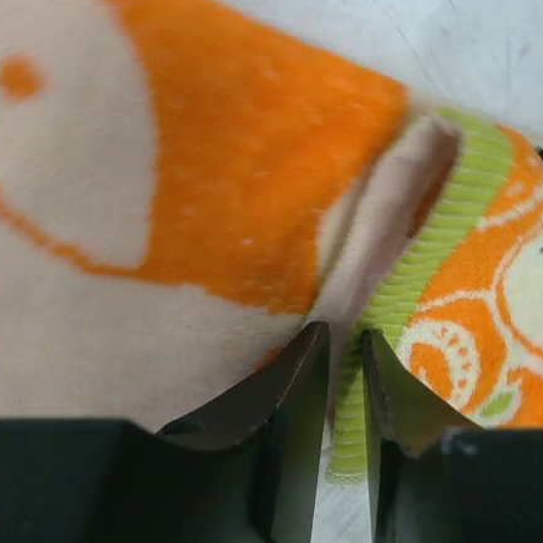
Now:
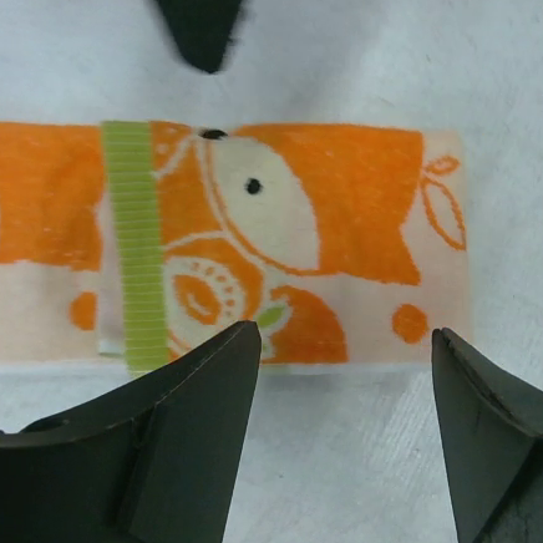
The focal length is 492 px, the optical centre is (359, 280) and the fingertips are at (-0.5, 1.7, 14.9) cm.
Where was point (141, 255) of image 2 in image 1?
[390, 312]
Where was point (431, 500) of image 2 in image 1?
out of view
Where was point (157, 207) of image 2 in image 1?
[447, 257]
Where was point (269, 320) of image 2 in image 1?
[497, 408]
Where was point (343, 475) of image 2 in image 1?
out of view
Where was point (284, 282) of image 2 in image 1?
[523, 362]
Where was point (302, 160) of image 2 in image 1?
out of view
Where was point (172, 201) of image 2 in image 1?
[468, 252]
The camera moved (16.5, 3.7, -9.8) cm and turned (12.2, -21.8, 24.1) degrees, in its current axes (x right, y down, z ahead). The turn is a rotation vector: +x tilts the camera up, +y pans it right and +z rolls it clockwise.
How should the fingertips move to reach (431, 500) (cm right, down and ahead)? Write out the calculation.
In image 1: out of view, so can't triangulate
Estimated depth ≈ 25.1 cm
Right of the camera = (x - centre x) × depth / focal length = (431 - 359) × 25.1 / 492 = 3.7 cm
Down from the camera = (y - centre y) × depth / focal length = (500 - 280) × 25.1 / 492 = 11.2 cm
From the fingertips = (right, down, depth) - fingertips = (3.7, 11.2, 25.1) - (-0.5, 1.7, 14.9) = (4.2, 9.5, 10.2) cm
Would closing now pinch that exact spot? no
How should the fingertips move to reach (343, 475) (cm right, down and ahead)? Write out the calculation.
In image 1: out of view, so can't triangulate
Estimated depth ≈ 24.6 cm
Right of the camera = (x - centre x) × depth / focal length = (343 - 359) × 24.6 / 492 = -0.8 cm
Down from the camera = (y - centre y) × depth / focal length = (475 - 280) × 24.6 / 492 = 9.8 cm
From the fingertips = (right, down, depth) - fingertips = (-0.8, 9.8, 24.6) - (-0.5, 1.7, 14.9) = (-0.3, 8.1, 9.7) cm
Would closing now pinch that exact spot? no
